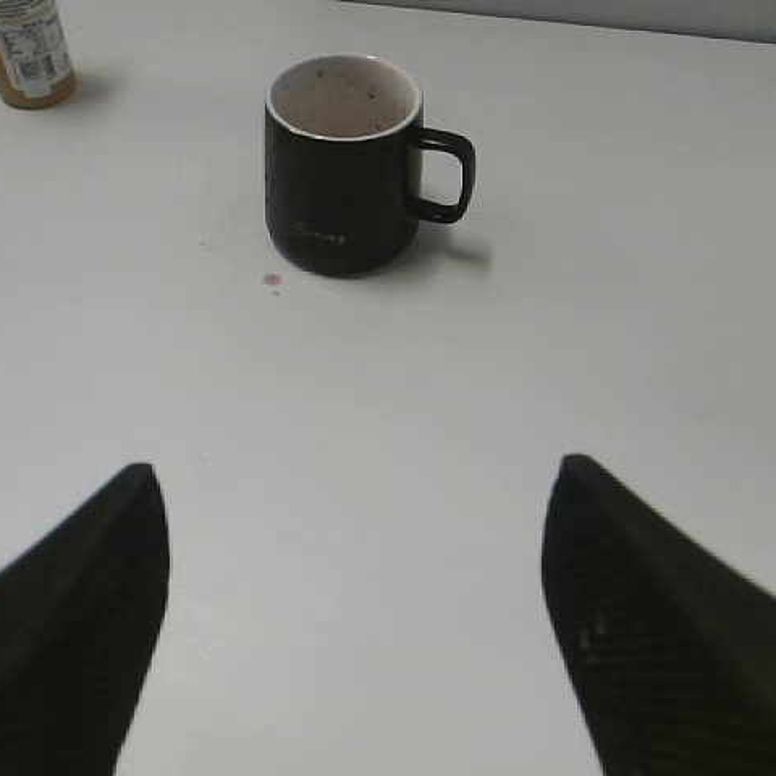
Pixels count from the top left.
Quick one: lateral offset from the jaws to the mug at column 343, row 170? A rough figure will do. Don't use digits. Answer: left: four millimetres
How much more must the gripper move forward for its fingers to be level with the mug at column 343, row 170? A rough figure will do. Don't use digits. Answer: two hundred ninety-two millimetres
